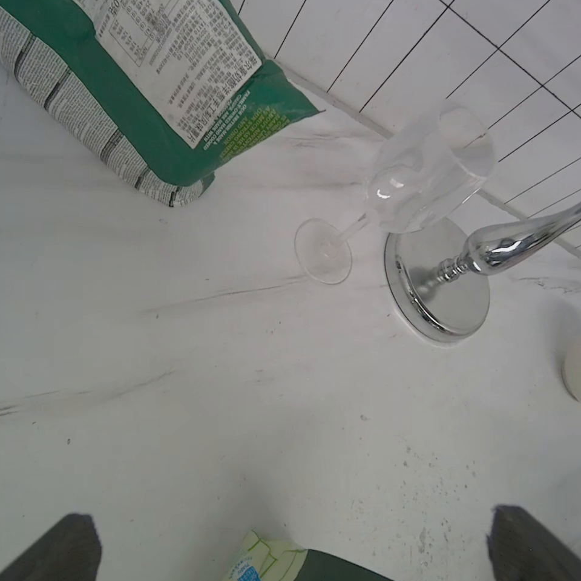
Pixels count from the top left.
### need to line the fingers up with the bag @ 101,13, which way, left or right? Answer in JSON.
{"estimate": "left"}

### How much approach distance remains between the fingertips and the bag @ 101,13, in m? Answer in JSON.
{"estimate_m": 0.242}

